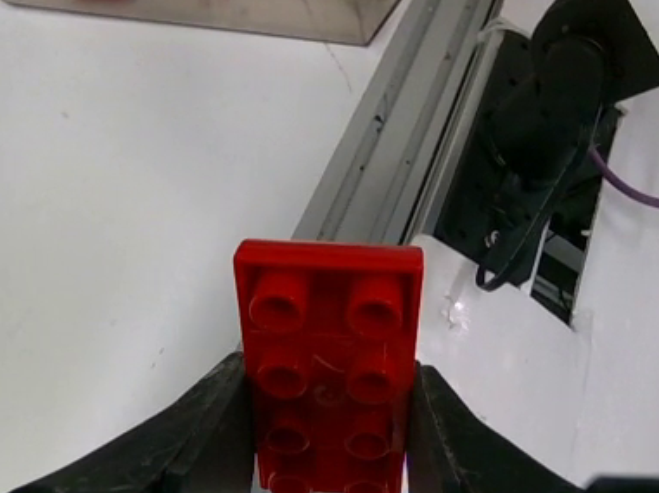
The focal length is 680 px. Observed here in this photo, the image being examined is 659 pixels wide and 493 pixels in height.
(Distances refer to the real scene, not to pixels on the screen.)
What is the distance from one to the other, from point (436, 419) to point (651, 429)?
1.325 feet

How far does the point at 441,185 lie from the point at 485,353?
112 millimetres

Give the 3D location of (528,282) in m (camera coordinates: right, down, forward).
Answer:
(0.131, 0.024, 0.442)

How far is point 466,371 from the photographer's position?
397 mm

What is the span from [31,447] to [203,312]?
0.102 metres

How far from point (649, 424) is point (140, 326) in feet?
1.103

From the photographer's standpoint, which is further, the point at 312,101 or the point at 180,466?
the point at 312,101

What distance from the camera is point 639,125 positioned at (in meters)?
0.552

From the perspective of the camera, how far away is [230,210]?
384mm

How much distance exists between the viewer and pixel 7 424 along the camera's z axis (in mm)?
301

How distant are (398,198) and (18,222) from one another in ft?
0.747

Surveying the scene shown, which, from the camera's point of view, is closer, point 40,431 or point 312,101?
point 40,431

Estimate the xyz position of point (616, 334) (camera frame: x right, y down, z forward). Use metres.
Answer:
(0.200, 0.061, 0.461)

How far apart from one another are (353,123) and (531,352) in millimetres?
185

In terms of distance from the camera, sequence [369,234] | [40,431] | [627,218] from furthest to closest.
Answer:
[627,218]
[369,234]
[40,431]

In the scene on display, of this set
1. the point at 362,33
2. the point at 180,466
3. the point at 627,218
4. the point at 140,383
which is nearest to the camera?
the point at 180,466

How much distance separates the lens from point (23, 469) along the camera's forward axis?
0.296 metres

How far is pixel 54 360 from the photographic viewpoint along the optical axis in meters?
0.319

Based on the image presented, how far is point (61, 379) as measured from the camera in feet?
1.038

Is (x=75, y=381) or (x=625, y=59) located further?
(x=625, y=59)

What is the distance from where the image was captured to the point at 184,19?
0.414 metres

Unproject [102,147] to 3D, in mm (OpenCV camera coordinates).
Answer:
(-120, -52, 369)

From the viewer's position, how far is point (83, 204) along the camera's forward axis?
13.91 inches
